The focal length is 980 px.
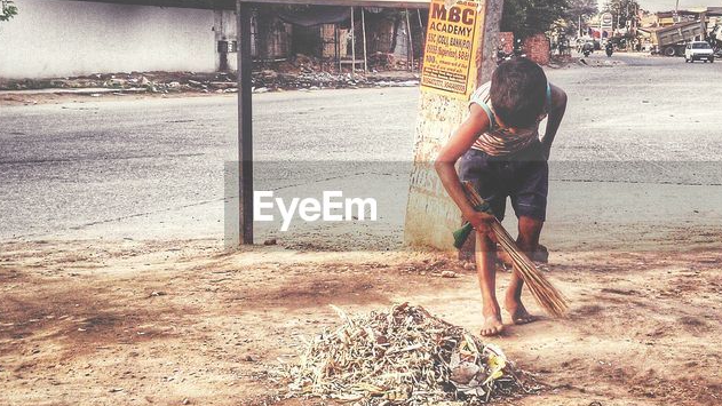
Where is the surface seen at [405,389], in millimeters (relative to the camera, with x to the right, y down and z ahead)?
(165, 679, 3567)

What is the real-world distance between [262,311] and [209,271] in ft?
3.55

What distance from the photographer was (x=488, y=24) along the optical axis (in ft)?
19.0

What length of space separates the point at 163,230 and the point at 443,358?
160 inches

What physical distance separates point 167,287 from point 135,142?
7.90m

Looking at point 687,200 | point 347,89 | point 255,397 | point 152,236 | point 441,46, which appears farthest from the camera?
point 347,89

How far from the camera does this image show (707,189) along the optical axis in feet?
29.6

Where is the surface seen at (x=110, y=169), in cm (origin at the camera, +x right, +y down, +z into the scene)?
(-260, -35, 1051)

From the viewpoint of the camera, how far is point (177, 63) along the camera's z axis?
106 feet

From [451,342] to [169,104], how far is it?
17.6 metres

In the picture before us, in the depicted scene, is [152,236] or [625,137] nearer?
[152,236]

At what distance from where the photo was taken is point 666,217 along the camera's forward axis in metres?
7.64

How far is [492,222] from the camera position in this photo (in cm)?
425

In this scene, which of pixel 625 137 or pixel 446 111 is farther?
pixel 625 137

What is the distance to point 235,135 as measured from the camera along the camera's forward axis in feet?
44.8

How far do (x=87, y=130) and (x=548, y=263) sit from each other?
10.3 metres

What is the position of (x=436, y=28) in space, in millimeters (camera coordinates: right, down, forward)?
(461, -1060, 5927)

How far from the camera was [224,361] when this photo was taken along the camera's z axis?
412cm

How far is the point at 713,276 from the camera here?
17.7 feet

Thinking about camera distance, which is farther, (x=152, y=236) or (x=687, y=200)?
(x=687, y=200)

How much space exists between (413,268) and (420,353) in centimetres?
205

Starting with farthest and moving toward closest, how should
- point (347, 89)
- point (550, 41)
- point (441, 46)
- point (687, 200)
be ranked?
point (550, 41) → point (347, 89) → point (687, 200) → point (441, 46)

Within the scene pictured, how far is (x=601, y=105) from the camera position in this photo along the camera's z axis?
2009cm
